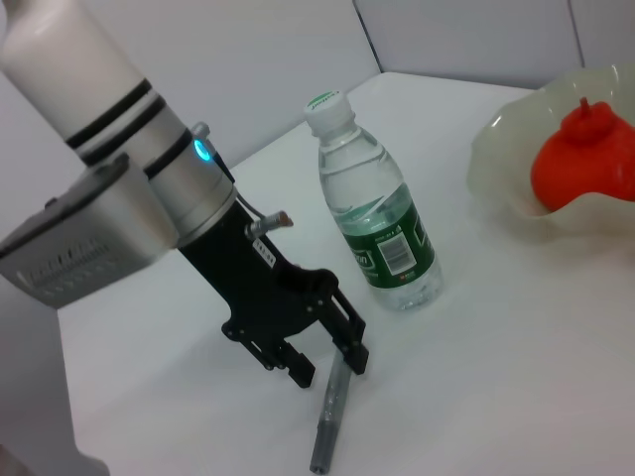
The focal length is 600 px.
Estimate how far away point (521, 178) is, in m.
0.528
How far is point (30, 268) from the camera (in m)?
0.302
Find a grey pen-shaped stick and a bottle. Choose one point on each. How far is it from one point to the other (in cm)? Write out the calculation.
Grey pen-shaped stick: pixel (331, 414), depth ≈ 41.4 cm
Bottle: pixel (375, 207), depth ≈ 42.8 cm
Offset across the image ≈ 14.6 cm
Depth offset = 42.8 − 41.4 = 1.4 cm
Total distance = √(offset across the image² + depth offset²) = √(14.6² + 1.4²) = 14.7 cm
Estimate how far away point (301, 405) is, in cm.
44.8
